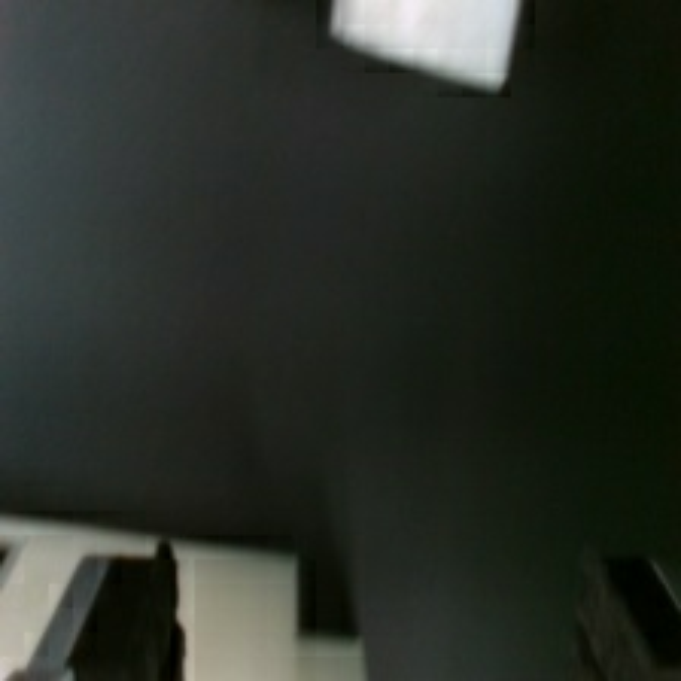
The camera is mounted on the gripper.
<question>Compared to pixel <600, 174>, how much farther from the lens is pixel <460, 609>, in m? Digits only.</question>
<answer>0.021</answer>
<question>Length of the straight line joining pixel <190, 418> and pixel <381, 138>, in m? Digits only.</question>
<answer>0.066</answer>
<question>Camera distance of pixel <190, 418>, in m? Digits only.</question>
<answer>0.129</answer>
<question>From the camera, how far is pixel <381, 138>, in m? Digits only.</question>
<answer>0.123</answer>
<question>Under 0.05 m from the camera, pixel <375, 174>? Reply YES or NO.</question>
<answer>NO</answer>
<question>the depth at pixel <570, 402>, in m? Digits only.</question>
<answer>0.144</answer>
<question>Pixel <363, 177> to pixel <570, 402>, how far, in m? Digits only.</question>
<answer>0.074</answer>
